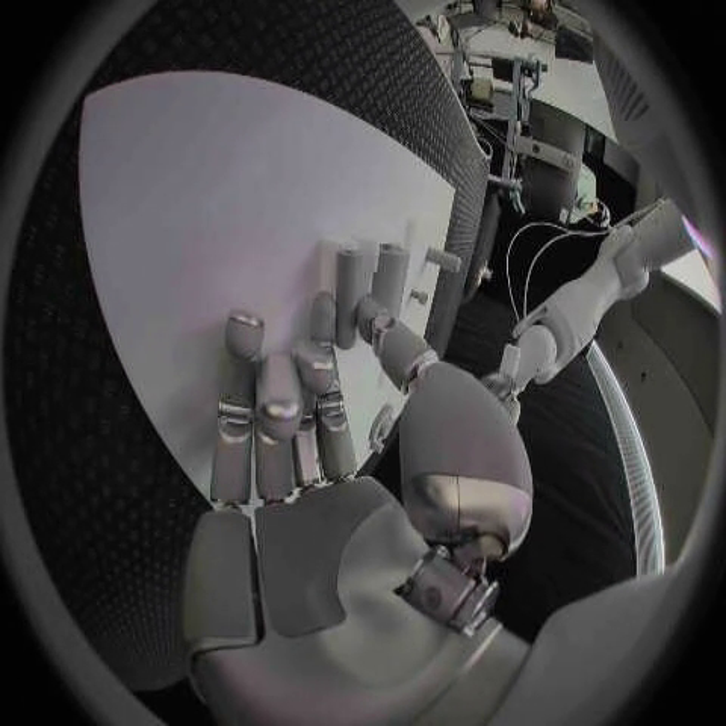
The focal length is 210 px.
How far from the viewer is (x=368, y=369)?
227 millimetres

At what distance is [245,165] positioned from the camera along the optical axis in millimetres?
64

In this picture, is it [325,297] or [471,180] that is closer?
[325,297]

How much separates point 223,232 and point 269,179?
0.030m

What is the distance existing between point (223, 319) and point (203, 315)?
10 millimetres

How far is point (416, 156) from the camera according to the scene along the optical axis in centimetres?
15.3

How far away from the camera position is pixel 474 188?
355 mm

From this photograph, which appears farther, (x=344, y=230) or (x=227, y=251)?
(x=344, y=230)

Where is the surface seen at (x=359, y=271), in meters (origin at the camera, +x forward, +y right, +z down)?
(0.121, 0.001, -0.045)

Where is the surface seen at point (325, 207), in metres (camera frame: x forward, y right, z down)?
(0.106, -0.018, -0.072)

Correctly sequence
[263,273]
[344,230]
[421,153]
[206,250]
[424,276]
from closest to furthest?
[206,250]
[263,273]
[344,230]
[421,153]
[424,276]

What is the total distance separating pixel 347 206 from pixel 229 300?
8.5 centimetres

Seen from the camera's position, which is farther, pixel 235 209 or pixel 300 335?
pixel 300 335

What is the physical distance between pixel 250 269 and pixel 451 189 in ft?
1.020

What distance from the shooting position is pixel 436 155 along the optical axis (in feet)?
0.601

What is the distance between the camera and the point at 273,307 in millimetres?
104

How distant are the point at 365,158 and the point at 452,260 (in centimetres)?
15.0

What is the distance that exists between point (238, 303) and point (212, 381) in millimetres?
35

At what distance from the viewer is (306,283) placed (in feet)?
0.382

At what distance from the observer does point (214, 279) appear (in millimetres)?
74

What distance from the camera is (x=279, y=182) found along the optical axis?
0.259 ft

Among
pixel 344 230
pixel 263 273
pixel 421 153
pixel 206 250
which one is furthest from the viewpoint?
pixel 421 153

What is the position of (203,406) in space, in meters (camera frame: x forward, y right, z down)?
(0.088, -0.081, 0.019)
